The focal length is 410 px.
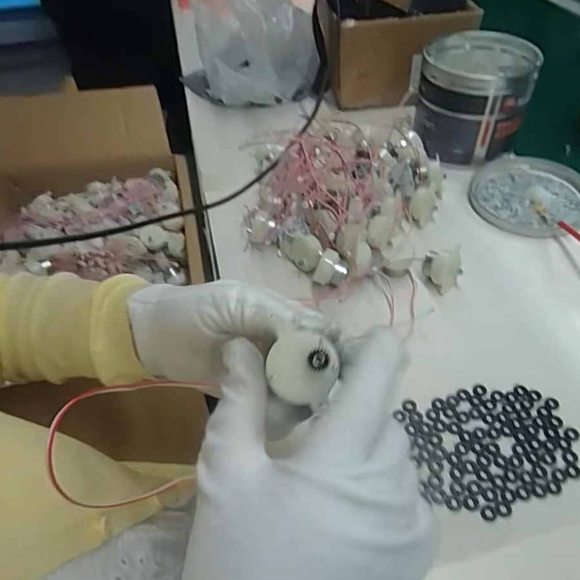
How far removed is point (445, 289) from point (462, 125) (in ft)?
0.71

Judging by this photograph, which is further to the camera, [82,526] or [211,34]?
[211,34]

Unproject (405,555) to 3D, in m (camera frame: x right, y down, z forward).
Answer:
(0.045, 0.103, 0.144)

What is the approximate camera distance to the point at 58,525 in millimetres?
211

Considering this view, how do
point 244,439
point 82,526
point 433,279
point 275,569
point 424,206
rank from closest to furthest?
point 275,569 → point 244,439 → point 82,526 → point 433,279 → point 424,206

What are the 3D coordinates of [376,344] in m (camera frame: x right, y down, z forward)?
(0.039, 0.025, 0.176)

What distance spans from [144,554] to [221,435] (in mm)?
148

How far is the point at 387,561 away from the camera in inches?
5.51

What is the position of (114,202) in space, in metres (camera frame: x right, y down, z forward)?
(-0.258, -0.125, 0.679)

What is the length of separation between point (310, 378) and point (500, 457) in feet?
0.58

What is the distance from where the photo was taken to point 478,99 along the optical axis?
0.45 meters

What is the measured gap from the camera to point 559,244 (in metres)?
0.40

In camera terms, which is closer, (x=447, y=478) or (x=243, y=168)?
(x=447, y=478)

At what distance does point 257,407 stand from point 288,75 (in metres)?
0.52

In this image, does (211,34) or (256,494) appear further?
(211,34)

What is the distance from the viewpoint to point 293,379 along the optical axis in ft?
0.59

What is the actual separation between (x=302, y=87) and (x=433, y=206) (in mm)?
311

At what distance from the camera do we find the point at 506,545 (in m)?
0.22

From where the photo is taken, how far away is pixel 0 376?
0.36m

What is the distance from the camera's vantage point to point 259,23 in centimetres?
53.4

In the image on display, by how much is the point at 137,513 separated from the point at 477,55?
1.988 feet

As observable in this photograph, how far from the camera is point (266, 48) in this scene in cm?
55.2

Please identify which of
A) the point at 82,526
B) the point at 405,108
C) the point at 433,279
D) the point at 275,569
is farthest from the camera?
the point at 405,108
